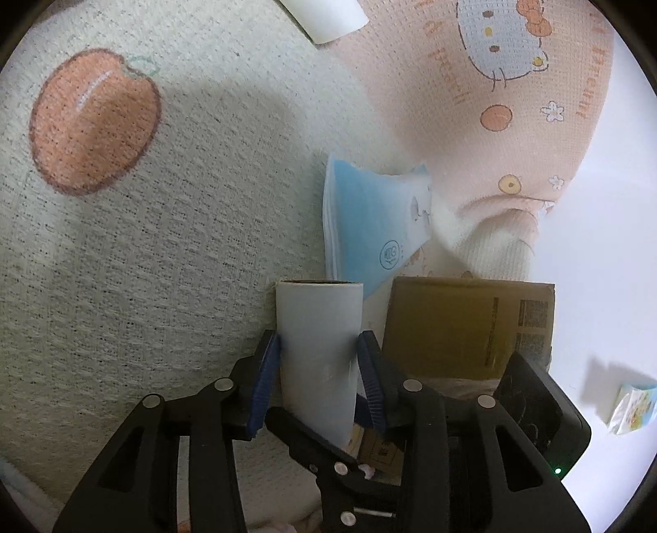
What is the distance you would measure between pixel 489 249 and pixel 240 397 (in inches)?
23.57

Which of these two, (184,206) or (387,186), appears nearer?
(184,206)

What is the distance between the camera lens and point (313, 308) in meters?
0.111

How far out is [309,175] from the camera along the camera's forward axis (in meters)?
0.136

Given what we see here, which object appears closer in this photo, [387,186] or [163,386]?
[163,386]

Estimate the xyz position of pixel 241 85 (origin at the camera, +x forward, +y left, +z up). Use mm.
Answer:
(89, 39, 86)

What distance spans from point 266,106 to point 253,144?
24 mm

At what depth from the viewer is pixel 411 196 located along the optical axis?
191 millimetres

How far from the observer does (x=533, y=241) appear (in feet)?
1.510

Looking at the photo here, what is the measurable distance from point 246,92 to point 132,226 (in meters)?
0.079

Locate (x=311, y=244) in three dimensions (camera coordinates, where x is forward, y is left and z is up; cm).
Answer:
(14.3, 0.9, 1.5)

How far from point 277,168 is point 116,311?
9.6 cm

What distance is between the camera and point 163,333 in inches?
3.02

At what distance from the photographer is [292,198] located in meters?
0.128

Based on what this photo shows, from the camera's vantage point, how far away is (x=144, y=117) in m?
0.058

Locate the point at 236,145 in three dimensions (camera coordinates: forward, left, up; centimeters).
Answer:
(9.5, 3.9, 5.5)

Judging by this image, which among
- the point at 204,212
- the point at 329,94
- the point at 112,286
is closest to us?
the point at 112,286

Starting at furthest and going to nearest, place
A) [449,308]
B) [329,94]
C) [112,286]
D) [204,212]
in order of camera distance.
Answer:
[449,308]
[329,94]
[204,212]
[112,286]

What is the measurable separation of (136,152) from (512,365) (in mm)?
227

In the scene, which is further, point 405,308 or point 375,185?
point 405,308

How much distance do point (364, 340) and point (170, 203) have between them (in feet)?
0.323

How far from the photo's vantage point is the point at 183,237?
82 mm

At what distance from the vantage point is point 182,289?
83mm
